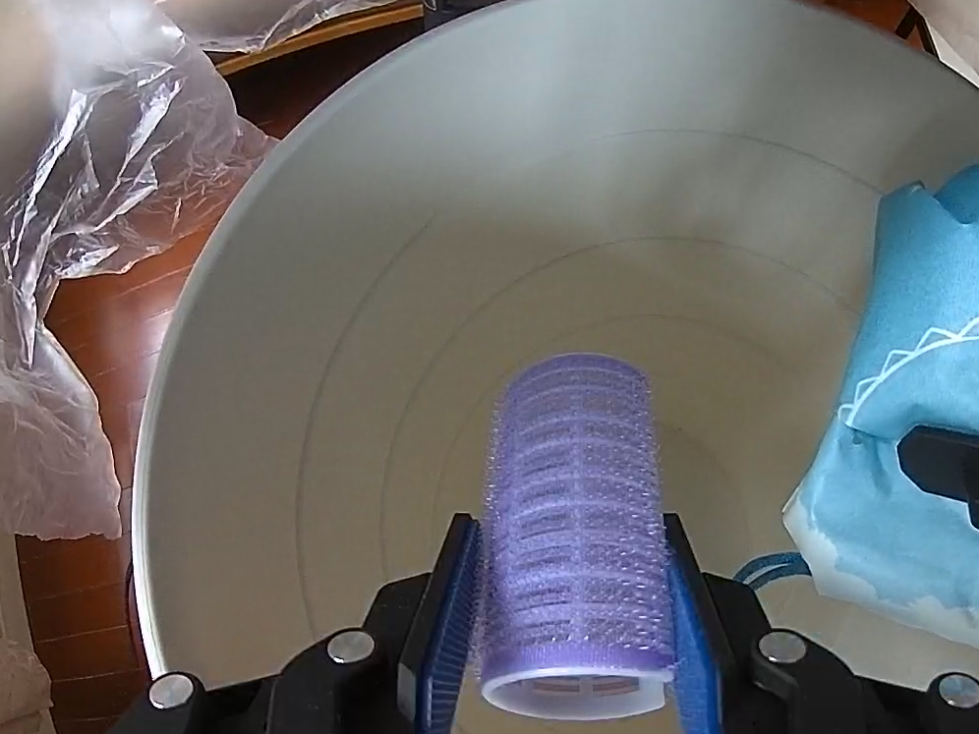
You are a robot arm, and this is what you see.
Width-wise, the purple hair roller comes in at 34 mm.
The camera sees the purple hair roller at a depth of 108 mm.
distance from the white bin seen at (254, 301) to the purple hair roller seen at (573, 519) is roughly 84 mm
